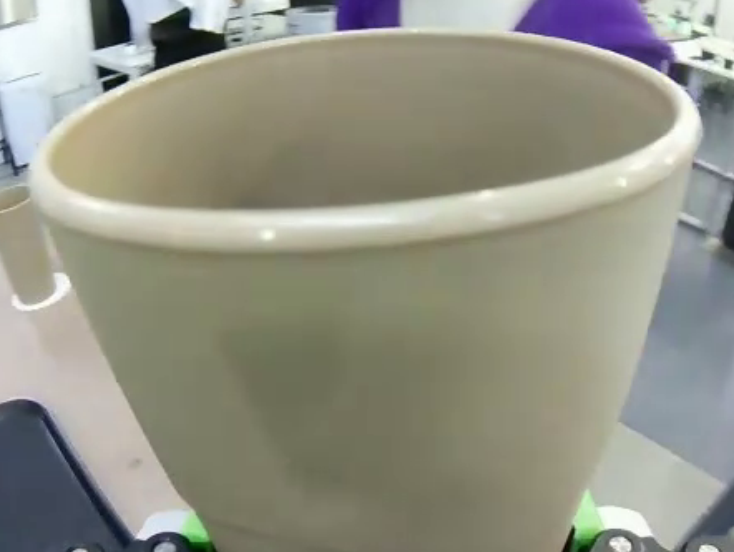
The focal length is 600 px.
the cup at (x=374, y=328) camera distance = 5.1 centimetres
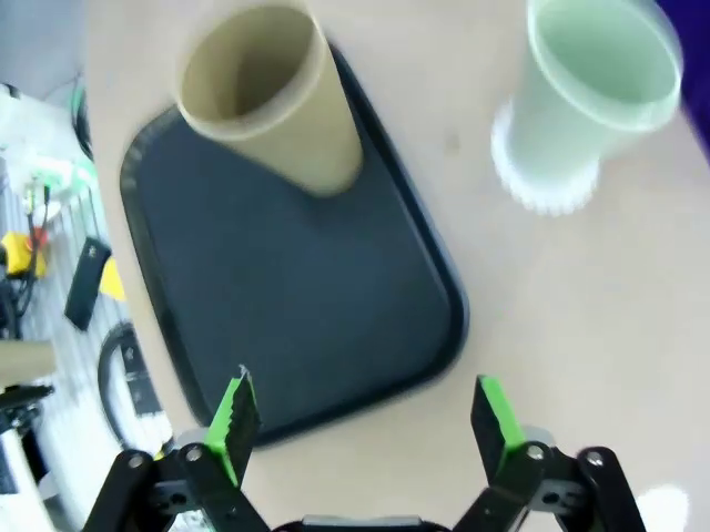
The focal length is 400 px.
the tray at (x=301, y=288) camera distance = 33.3 centimetres
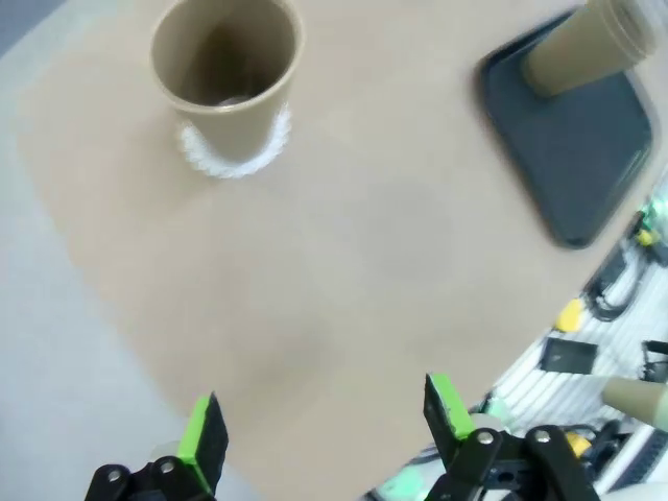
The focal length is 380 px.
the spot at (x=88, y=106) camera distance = 29.3 centimetres
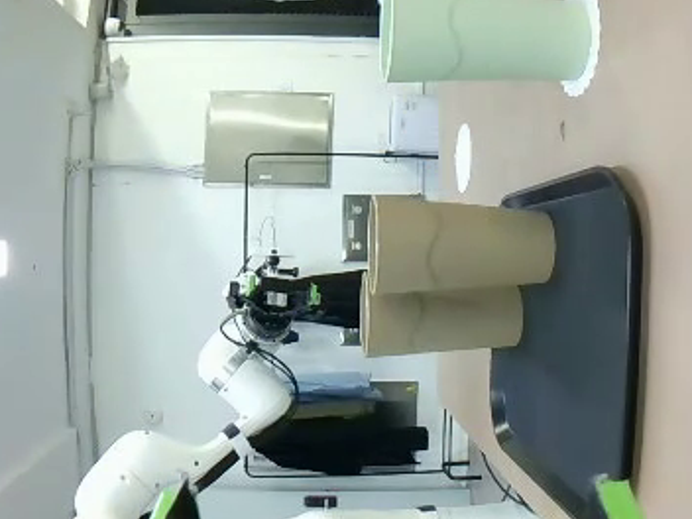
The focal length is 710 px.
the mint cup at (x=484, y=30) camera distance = 50.8 centimetres
